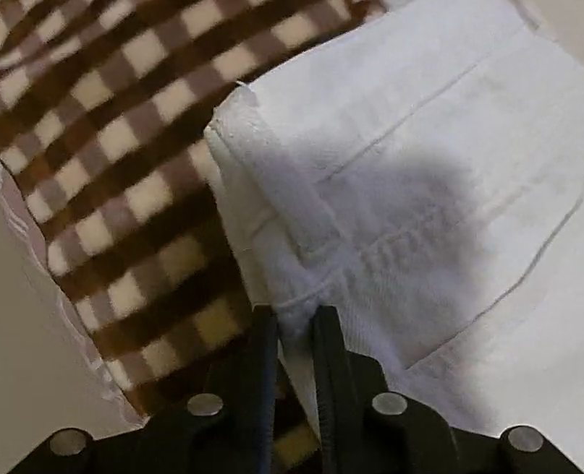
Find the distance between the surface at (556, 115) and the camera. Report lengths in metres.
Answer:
0.176
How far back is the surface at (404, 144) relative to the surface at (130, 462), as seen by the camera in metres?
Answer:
0.093
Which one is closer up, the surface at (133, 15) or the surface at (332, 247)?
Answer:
surface at (332, 247)
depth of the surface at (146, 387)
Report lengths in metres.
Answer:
0.167
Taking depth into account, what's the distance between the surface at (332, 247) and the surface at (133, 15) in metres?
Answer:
0.141
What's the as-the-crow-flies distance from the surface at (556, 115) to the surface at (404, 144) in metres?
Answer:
0.086
